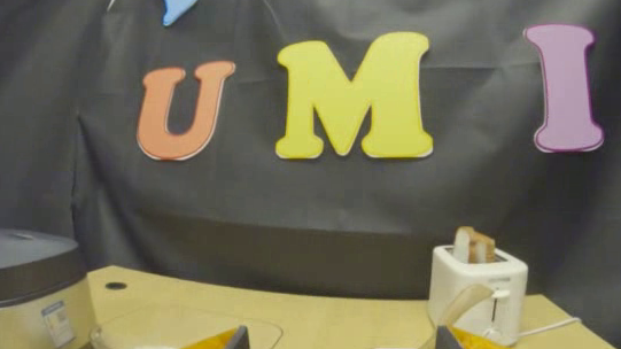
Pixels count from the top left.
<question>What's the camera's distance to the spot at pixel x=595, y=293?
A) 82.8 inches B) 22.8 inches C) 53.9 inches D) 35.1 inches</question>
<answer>B</answer>
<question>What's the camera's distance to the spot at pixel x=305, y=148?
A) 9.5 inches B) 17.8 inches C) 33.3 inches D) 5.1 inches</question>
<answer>C</answer>
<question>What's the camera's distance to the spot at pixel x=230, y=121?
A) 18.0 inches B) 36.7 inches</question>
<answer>B</answer>
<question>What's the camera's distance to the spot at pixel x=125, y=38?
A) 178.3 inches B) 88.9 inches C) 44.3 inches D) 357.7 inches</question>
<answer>C</answer>
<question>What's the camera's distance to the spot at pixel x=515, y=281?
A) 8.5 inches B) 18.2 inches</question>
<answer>B</answer>
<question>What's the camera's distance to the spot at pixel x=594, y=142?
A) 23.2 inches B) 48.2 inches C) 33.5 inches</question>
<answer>A</answer>
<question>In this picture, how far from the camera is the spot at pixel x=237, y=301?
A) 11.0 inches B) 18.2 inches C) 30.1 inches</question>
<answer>C</answer>
